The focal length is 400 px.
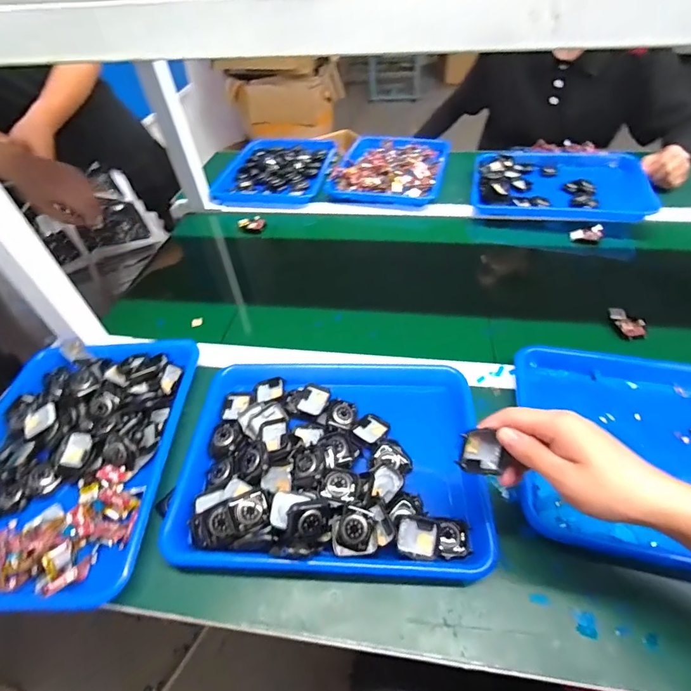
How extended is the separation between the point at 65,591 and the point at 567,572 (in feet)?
1.607

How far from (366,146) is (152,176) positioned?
2.225 ft

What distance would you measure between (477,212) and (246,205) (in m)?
0.491

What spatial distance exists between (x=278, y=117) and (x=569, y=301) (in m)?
1.500

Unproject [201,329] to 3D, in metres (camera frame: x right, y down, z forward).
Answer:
(-0.231, -0.026, 0.642)

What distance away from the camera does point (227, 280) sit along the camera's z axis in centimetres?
101.1

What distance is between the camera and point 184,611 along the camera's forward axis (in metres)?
0.395

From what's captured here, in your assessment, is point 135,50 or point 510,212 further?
point 510,212

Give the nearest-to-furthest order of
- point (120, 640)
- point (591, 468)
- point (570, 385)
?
1. point (591, 468)
2. point (570, 385)
3. point (120, 640)

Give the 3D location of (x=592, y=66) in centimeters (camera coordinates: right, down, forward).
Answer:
(53.8, -60.9, 87.3)

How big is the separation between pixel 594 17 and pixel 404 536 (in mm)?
455

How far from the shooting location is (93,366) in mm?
539

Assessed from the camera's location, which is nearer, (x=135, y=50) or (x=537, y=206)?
(x=135, y=50)

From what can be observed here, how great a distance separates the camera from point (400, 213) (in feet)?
2.719

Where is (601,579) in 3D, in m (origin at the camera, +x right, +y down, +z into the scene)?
(0.252, 0.229, 0.393)

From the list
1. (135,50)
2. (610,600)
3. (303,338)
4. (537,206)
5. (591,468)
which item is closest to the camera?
(591,468)

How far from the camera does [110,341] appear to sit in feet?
1.968

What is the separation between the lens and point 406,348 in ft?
2.042

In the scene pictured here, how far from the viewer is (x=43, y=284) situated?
1.678 feet

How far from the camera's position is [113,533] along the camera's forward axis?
41.8 cm

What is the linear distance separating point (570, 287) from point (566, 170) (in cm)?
48.7

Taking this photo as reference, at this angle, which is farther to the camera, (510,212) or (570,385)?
(510,212)

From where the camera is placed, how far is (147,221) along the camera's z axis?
898mm
